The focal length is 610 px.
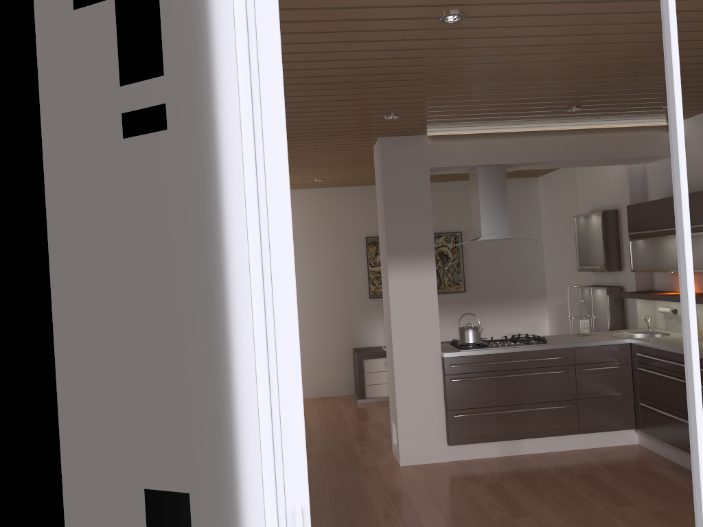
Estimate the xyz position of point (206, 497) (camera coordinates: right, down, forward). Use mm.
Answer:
(-346, 560, 1459)

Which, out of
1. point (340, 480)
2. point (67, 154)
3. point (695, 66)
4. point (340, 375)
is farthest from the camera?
point (340, 375)

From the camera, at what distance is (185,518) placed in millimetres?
1454

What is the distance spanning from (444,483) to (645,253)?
2608 mm

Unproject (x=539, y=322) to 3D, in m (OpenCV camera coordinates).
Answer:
(2.51, 0.79, 8.12)

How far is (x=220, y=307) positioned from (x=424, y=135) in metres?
3.86

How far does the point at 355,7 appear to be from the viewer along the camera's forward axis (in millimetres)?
2475

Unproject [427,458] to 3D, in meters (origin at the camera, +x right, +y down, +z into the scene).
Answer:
(0.62, 1.60, 5.00)

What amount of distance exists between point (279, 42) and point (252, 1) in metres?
0.12

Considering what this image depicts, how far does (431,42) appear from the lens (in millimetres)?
2929

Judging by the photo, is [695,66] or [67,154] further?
[695,66]

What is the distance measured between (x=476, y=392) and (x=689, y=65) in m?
2.78

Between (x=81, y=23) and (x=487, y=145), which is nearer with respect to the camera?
(x=81, y=23)

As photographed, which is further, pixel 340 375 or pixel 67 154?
pixel 340 375

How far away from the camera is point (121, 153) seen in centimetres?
145

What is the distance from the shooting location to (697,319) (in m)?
4.77

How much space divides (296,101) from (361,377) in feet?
14.2

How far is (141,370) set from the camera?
1.45 m

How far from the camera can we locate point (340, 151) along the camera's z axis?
5.49 m

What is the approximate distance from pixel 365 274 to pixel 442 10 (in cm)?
550

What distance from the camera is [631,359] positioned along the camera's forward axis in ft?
16.7

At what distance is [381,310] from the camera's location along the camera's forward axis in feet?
26.0

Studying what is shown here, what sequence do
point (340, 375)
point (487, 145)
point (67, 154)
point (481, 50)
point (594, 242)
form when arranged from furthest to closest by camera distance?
point (340, 375)
point (594, 242)
point (487, 145)
point (481, 50)
point (67, 154)
